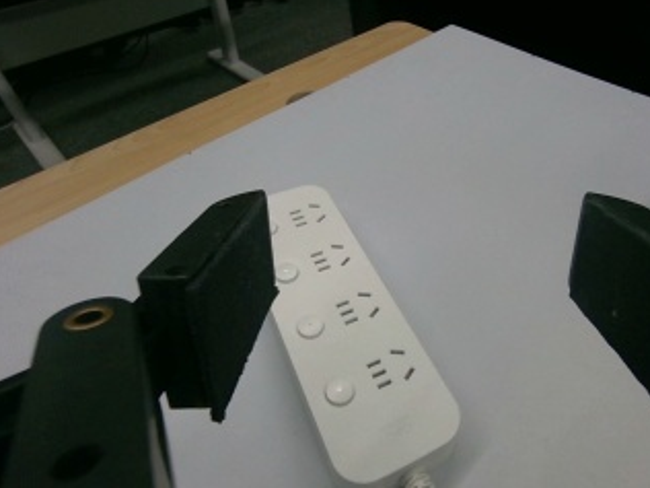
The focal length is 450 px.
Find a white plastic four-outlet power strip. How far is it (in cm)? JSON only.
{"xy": [379, 400], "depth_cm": 22.3}
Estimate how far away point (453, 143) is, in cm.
42.4
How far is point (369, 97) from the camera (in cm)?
47.5
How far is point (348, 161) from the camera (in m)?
0.401
